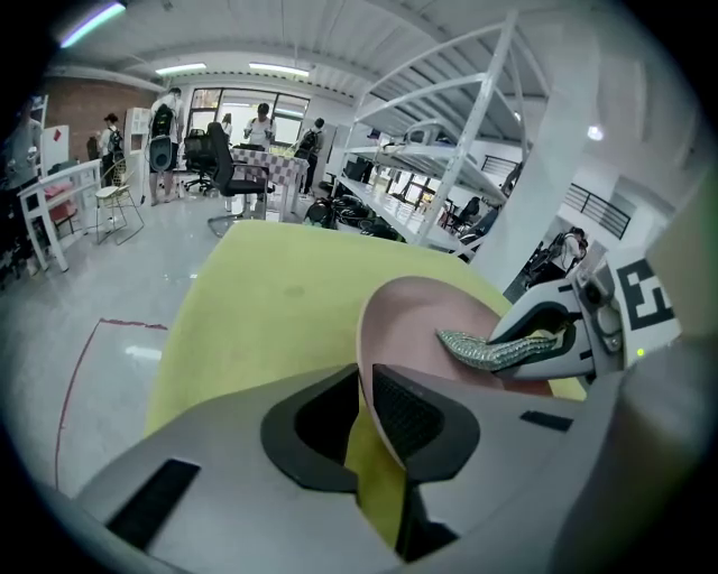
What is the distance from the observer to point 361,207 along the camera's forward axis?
6.522ft

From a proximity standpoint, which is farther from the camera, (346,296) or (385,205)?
(385,205)

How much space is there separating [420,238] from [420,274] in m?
0.509

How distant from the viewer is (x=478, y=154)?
17.276 feet

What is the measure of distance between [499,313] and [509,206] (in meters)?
0.814

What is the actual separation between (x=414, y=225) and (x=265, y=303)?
3.363 feet

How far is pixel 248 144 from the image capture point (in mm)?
1394

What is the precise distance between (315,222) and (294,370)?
6.205ft

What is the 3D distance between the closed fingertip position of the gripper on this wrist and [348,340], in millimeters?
56

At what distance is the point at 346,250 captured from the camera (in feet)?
0.986

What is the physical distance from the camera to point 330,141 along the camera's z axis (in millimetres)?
3984

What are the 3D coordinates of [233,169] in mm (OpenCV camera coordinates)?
(-1047, -935, 1016)

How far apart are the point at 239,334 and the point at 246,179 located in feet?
7.034

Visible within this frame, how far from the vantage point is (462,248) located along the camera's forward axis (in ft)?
3.433

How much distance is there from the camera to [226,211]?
1796 mm

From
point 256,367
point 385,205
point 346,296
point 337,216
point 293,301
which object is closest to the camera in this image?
point 256,367

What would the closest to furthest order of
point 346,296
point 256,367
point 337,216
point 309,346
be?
point 256,367, point 309,346, point 346,296, point 337,216

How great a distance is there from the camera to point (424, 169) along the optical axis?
1.142 meters

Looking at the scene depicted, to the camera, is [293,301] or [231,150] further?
[231,150]

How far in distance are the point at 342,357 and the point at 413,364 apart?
71 millimetres

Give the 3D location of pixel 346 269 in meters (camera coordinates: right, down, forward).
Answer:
(-0.026, -0.023, 0.255)

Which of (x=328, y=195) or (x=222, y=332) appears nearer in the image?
(x=222, y=332)

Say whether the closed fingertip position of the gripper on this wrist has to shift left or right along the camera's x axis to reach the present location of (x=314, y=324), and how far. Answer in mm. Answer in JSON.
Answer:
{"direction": "left", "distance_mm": 56}

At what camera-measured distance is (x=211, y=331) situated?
0.111 metres

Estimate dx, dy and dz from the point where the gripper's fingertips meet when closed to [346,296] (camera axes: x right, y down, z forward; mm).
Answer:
(-29, -39, 99)

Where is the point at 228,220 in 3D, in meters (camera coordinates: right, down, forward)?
(-1.596, -0.765, 1.624)
